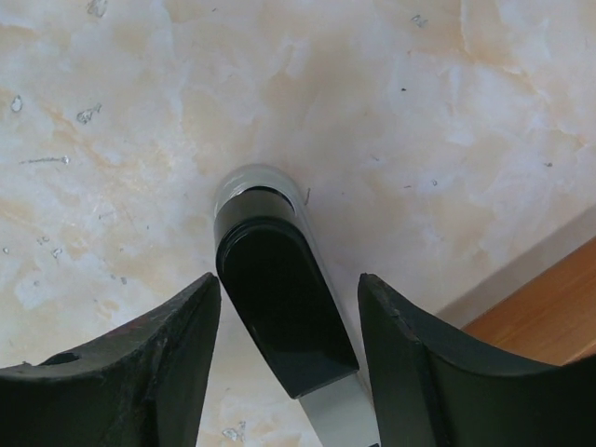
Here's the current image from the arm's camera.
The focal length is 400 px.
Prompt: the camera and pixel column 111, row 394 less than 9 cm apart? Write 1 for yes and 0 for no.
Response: 1

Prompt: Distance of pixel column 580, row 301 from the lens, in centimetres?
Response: About 16.4 cm.

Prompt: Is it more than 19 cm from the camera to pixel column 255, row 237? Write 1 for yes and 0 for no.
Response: 0

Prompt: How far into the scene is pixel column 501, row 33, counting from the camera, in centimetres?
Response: Roughly 16.5 cm.

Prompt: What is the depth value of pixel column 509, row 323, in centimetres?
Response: Its depth is about 17.8 cm.

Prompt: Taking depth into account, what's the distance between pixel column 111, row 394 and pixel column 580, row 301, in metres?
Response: Somewhere around 0.179 m.

